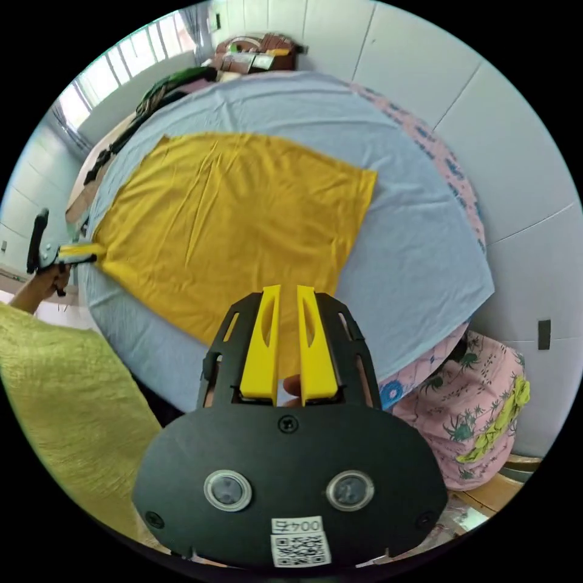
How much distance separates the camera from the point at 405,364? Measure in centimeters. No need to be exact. Depth: 26cm.
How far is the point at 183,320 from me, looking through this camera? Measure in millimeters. It's about 250mm away.
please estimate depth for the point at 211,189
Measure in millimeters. Roughly 281mm.
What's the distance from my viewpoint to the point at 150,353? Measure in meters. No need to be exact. Roughly 0.25m from the viewpoint.
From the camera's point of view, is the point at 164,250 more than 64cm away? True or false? False
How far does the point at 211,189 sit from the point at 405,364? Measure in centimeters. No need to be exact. Somewhere around 51cm.
